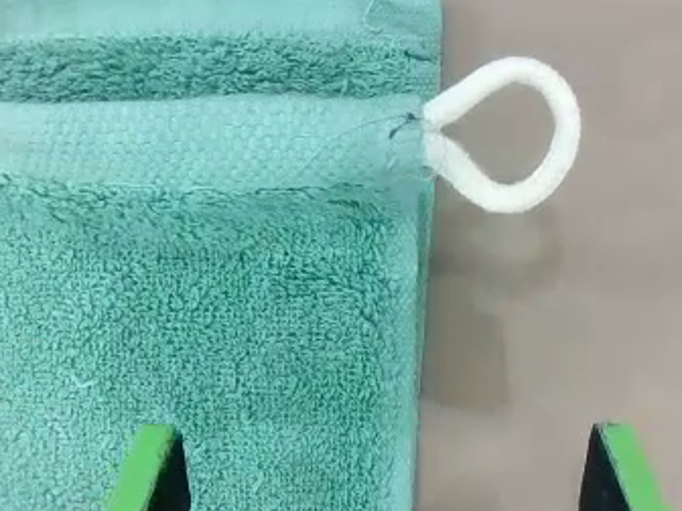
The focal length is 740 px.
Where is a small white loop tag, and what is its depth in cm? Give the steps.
Position in the image: (453, 163)
Edge pixels: (453, 184), (561, 76)
Size in pixels = √((561 - 453)² + (184 - 76)²) = 153 px
Physical size ≈ 3.5 cm
Distance = focal length · physical size / size in pixels = 740 · 3.5 / 153 = 16.9 cm
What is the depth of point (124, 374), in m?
0.169
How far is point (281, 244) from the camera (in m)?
0.163
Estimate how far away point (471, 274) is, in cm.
16.8
